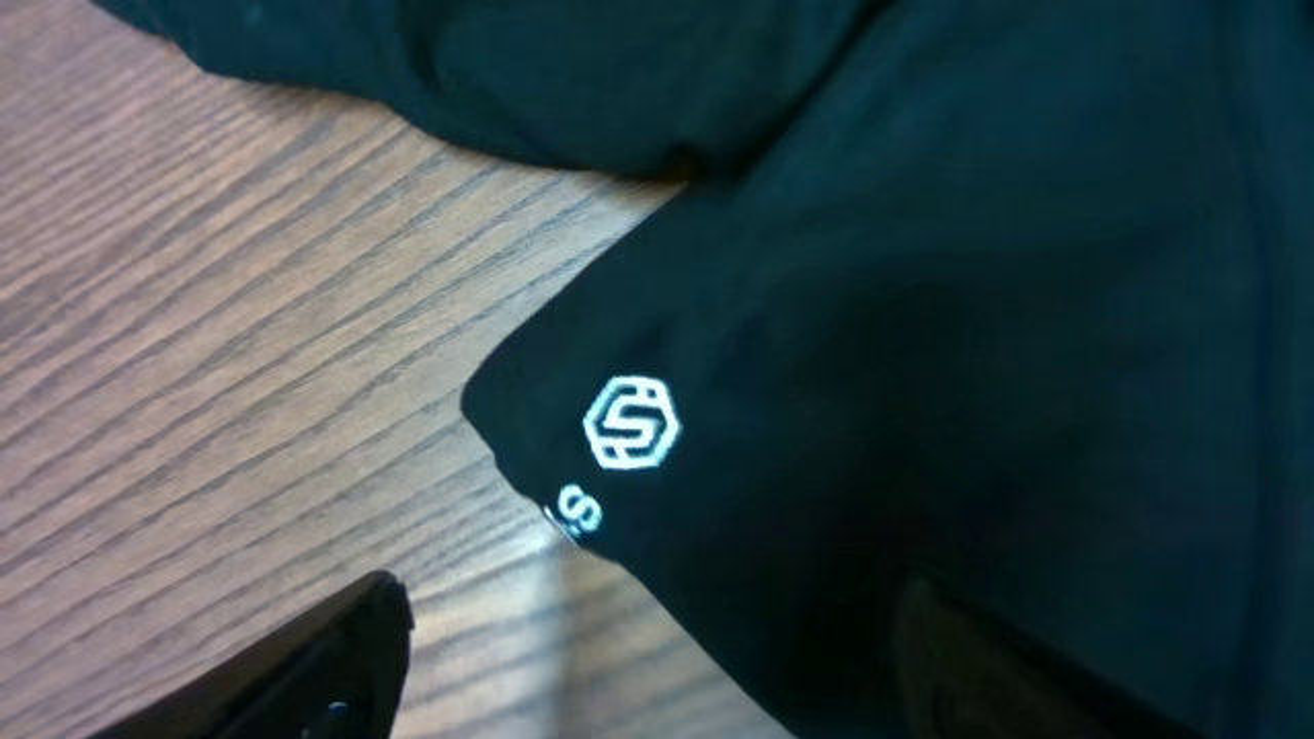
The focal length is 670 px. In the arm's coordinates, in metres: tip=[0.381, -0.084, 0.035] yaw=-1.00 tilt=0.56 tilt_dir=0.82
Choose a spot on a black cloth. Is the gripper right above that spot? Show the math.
Black cloth: pixel (955, 304)
Where the gripper would land: (677, 568)
Gap right in the image ≈ 0.054 m
Gap up in the image ≈ 0.051 m
Image right, in the arm's axes = (cos(yaw), sin(yaw)) = (cos(-1.00), sin(-1.00)) = (0.540, -0.841)
Image up, in the arm's axes = (-sin(yaw), cos(yaw)) = (0.841, 0.540)
Move = gap right * image right + gap up * image up = 0.054 * (0.540, -0.841) + 0.051 * (0.841, 0.540) = (0.072, -0.018) m
Target = tip + move = (0.381, -0.084) + (0.072, -0.018) = (0.453, -0.102) m
Distance to move = sqrt(0.072^2 + (-0.018)^2) = 0.074 m
Lined up (within 0.02 m)? 0.074 >= 0.02, so no
